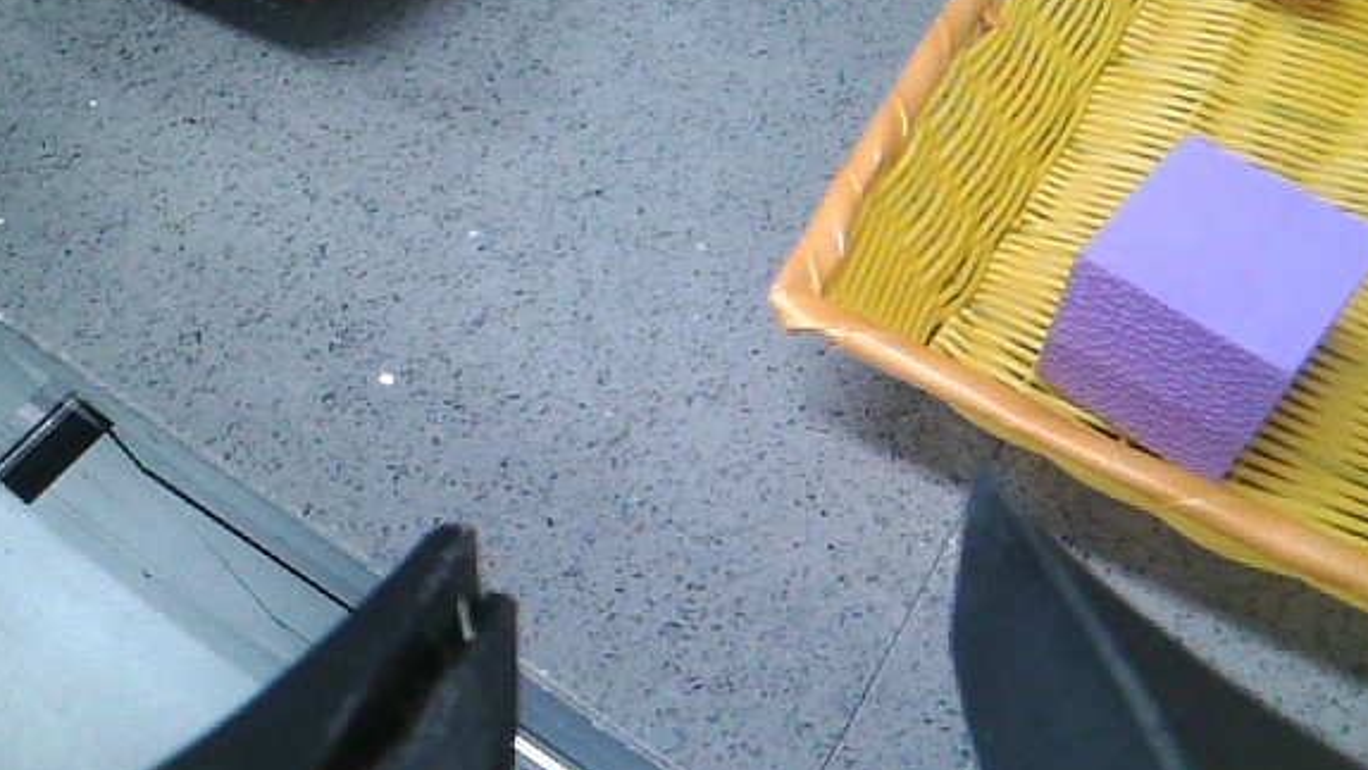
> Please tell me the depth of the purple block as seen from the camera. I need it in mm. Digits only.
301
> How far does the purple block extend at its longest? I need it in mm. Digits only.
81
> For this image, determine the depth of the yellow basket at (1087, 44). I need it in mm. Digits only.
429
